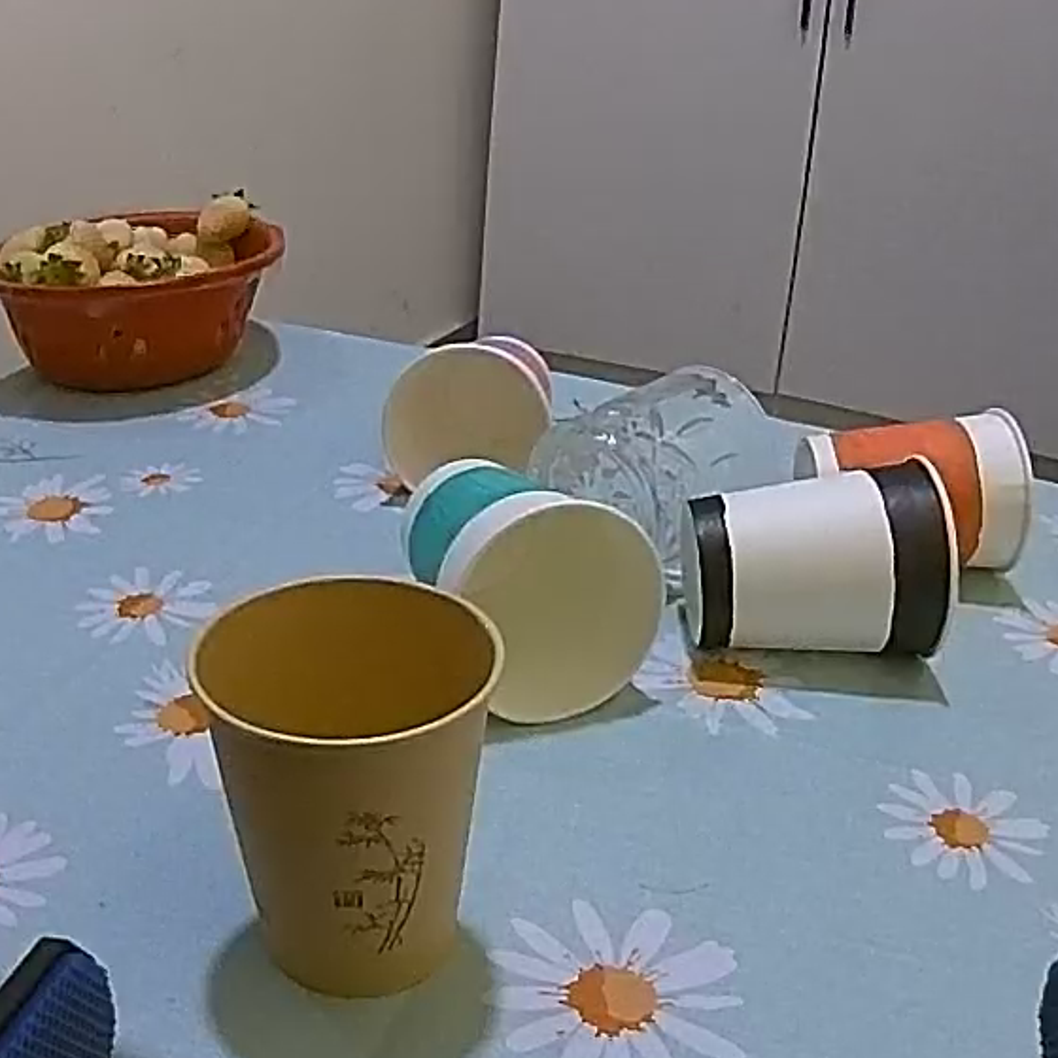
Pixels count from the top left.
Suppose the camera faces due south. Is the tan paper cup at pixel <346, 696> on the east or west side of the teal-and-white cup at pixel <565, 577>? east
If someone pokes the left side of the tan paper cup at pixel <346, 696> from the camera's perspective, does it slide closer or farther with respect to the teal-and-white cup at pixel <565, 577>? closer
